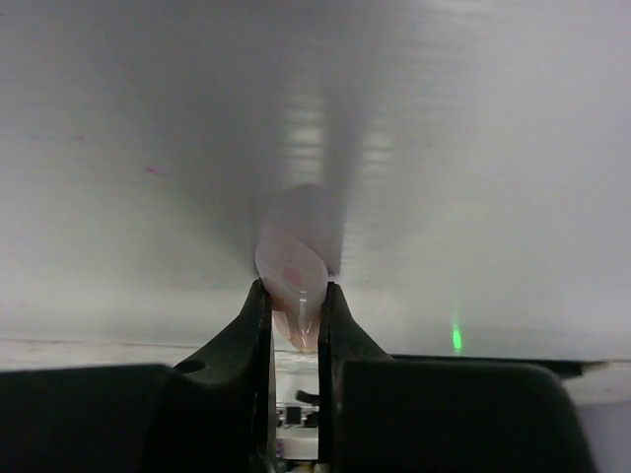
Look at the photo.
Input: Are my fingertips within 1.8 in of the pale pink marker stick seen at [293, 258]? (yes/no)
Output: yes
